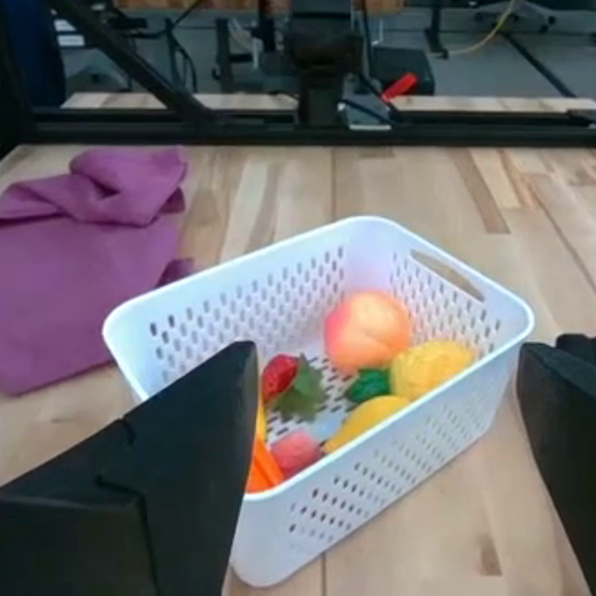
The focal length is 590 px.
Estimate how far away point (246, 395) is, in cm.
8.9
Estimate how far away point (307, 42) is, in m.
0.644
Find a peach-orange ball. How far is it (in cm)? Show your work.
Location: (366, 327)
Edges: (325, 340), (409, 318)
Span in the image = sqrt((409 - 325)^2 + (340 - 318)^2) = 87 px
Real span ≈ 5.5 cm
Depth = focal length * real span / span in the image = 590 * 5.5 / 87 = 37.3 cm
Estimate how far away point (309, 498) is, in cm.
25.1
